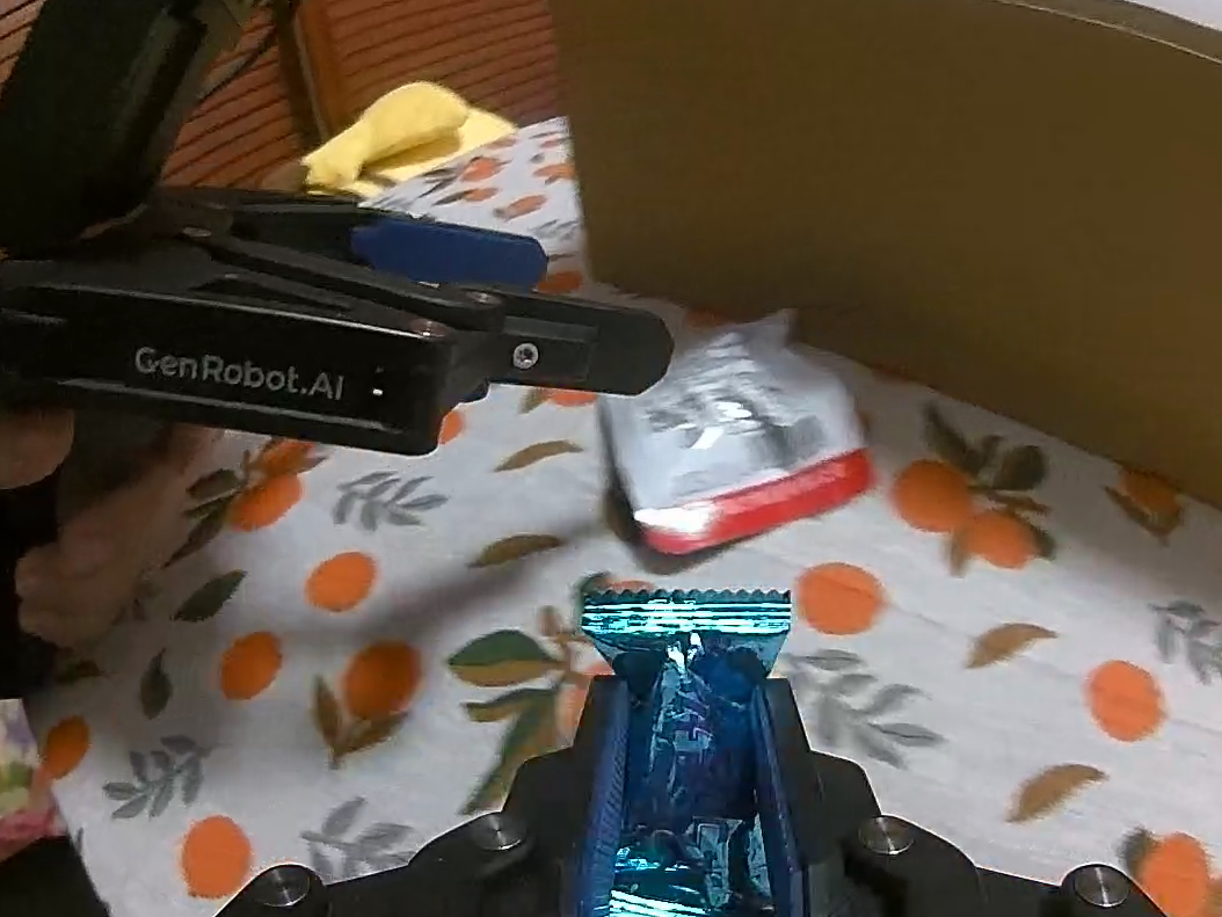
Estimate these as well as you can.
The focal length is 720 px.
Judging by the image, how wide do you think the pouch @ (741, 441) is in meters?
Answer: I'd say 0.069m.
Who's closer to the camera, the pouch @ (741, 441) or the shiny blue snack packet @ (689, 765)?
Answer: The shiny blue snack packet is closer.
